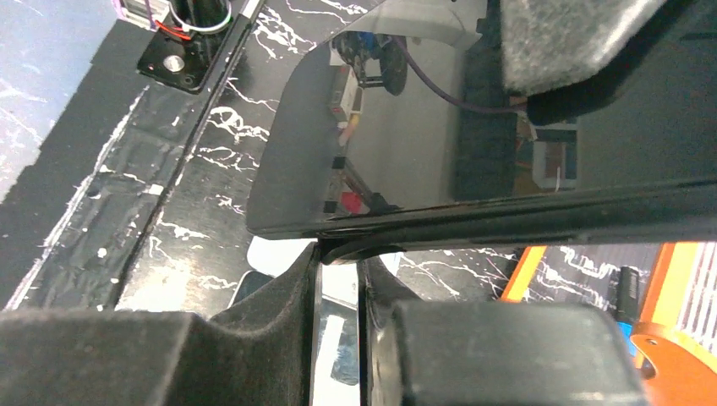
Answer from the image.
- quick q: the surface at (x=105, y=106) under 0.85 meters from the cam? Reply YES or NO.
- YES.
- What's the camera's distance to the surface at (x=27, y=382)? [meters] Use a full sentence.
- The depth of the surface at (x=27, y=382) is 0.029 meters.
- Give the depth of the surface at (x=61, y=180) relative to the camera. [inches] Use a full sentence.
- Relative to the camera, the surface at (x=61, y=180) sits at a depth of 13.6 inches.
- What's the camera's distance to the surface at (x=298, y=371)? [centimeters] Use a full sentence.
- The distance from the camera to the surface at (x=298, y=371) is 7.7 centimeters.
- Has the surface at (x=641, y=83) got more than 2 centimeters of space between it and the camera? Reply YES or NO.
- YES.
